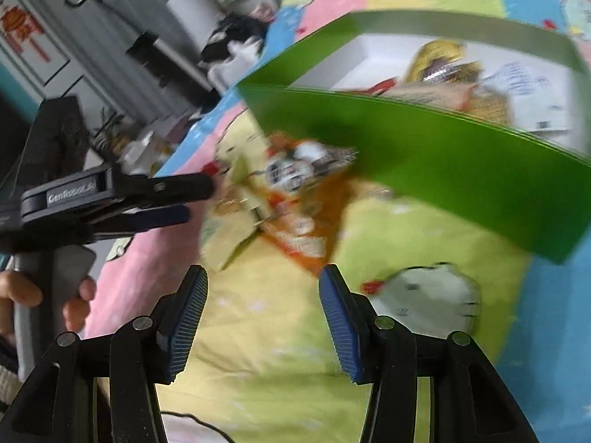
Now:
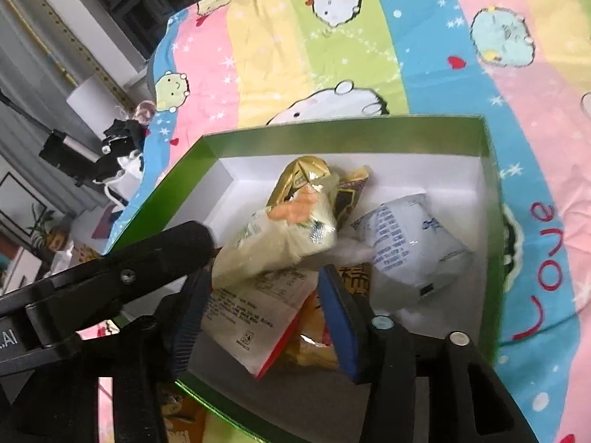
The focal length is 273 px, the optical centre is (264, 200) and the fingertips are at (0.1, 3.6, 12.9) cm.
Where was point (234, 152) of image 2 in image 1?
[379, 29]
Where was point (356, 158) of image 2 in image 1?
[484, 50]
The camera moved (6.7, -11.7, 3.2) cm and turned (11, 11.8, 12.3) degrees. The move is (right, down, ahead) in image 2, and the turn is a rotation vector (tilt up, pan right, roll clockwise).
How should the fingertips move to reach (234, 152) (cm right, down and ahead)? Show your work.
Match in image 1: (379, 29)
Lens distortion: too large to triangulate
Estimated depth ≈ 28.5 cm
Right of the camera = (x - centre x) · depth / focal length = (234 - 264) · 28.5 / 273 = -3.1 cm
Down from the camera = (y - centre y) · depth / focal length = (152 - 200) · 28.5 / 273 = -5.0 cm
From the fingertips = (right, down, depth) - fingertips = (-3.1, -5.0, 28.5) - (0.1, 3.6, 12.9) = (-3.2, -8.6, 15.6) cm
If I closed now, would that point be between the fingertips? no
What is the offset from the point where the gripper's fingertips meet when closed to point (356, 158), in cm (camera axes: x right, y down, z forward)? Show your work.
Match in image 1: (484, 50)
Lens distortion: too large to triangulate
Estimated depth ≈ 21.1 cm
Right of the camera ≈ 7.5 cm
Down from the camera ≈ -3.4 cm
From the fingertips = (right, down, depth) - fingertips = (7.5, -3.4, 21.1) - (0.1, 3.6, 12.9) = (7.4, -7.0, 8.2) cm
If I closed now, would that point be between the fingertips? no
